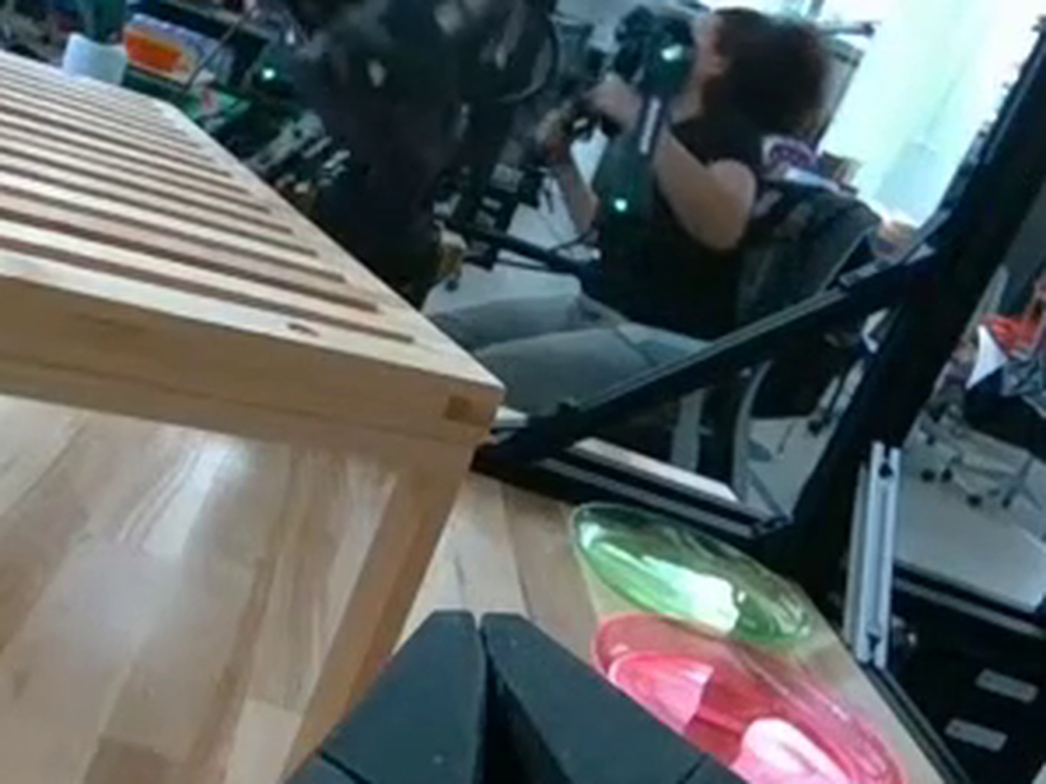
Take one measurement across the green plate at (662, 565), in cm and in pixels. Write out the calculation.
Real size ≈ 16.5 cm
Edges: (572, 535), (812, 622)
Size in pixels = √((812 - 572)² + (622 - 535)²) = 255 px
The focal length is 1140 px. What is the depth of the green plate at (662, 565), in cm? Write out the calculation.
Distance from the camera = focal length · real size / size in pixels = 1140 · 16.5 / 255 = 73.8 cm
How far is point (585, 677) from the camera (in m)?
0.089
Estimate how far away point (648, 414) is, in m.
0.831
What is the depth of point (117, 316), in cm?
25.5
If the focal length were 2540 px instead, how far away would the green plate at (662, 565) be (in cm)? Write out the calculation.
Distance from the camera = focal length · real size / size in pixels = 2540 · 16.5 / 255 = 164.4 cm
